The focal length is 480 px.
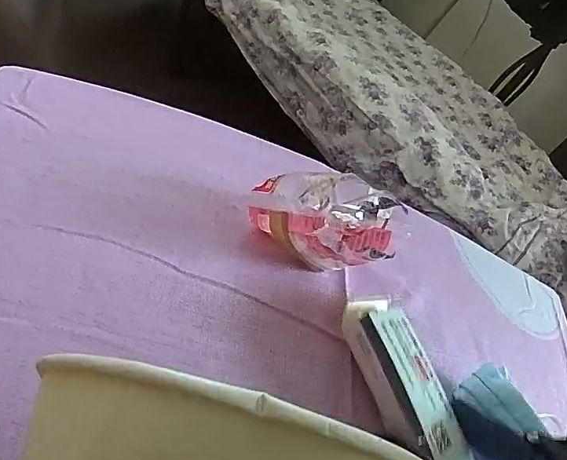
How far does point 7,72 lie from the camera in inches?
9.88

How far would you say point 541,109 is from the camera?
141.9 centimetres

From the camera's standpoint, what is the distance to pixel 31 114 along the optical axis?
0.774 ft

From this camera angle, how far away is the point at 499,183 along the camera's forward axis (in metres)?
0.959

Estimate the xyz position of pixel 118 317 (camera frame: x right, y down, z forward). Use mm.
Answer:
(-66, 34, 182)

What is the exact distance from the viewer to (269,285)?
0.757 ft

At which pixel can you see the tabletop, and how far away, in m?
(52,268), 0.183 m

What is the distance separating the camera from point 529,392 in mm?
293

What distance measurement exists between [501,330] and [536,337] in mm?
52

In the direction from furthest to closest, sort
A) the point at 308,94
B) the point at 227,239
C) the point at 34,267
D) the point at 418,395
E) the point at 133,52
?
the point at 133,52 > the point at 308,94 > the point at 227,239 > the point at 418,395 > the point at 34,267

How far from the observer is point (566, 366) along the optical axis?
344 mm

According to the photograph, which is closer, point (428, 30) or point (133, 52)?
point (133, 52)

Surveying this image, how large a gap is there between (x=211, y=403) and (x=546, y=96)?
5.483ft

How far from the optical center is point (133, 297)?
19.2 cm

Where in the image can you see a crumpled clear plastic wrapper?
[323,213]

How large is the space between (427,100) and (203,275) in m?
1.034

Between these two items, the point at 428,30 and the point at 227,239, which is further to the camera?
the point at 428,30

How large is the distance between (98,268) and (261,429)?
14.1 cm

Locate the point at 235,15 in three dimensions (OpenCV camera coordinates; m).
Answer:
(-0.082, -0.474, 0.980)
